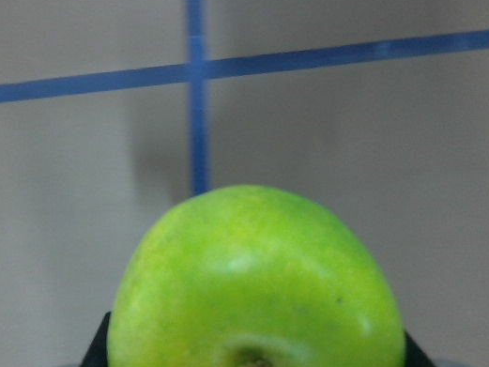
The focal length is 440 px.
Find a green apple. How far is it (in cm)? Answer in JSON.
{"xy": [250, 292], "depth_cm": 12.4}
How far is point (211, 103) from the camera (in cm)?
24.5
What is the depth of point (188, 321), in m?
0.12
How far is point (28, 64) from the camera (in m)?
0.24
